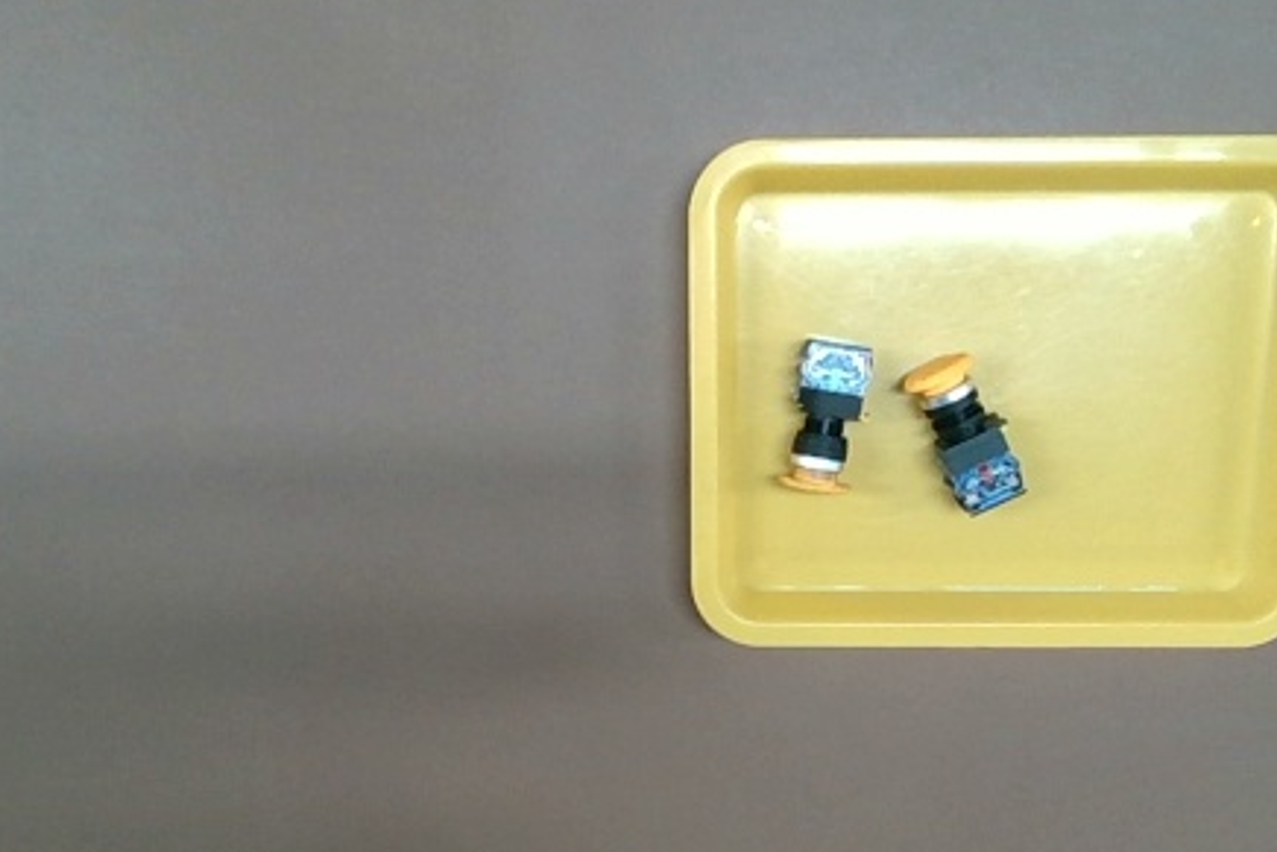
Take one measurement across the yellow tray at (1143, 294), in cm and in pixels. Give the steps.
Actual size ≈ 26.4 cm
Edges: (1022, 141), (1022, 645)
Apparent size = 645 − 141 = 504 px
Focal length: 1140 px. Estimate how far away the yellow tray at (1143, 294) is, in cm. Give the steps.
Distance = focal length × actual size ÷ apparent size = 1140 × 26.4 ÷ 504 = 59.7 cm
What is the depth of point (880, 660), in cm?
64.6
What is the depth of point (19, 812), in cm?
68.8
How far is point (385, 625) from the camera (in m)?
0.654
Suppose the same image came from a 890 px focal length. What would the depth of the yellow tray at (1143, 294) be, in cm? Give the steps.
Distance = focal length × actual size ÷ apparent size = 890 × 26.4 ÷ 504 = 46.6 cm
